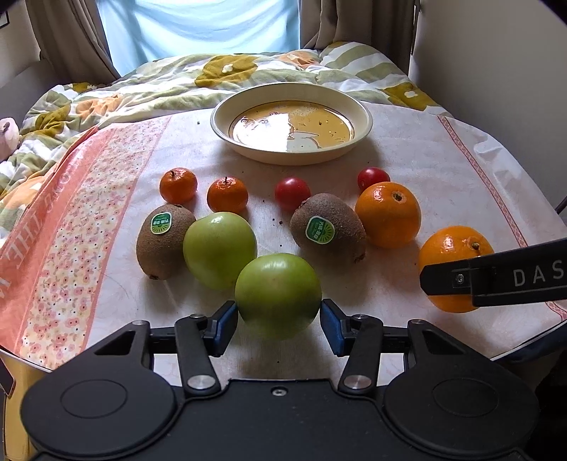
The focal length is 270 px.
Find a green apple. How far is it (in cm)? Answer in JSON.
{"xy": [278, 295], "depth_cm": 12.8}
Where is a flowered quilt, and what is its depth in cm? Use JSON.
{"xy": [212, 78], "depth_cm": 84.7}
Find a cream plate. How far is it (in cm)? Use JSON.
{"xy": [361, 118], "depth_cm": 30.0}
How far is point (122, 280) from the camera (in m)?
0.21
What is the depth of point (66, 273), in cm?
21.0
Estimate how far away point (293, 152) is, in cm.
23.9
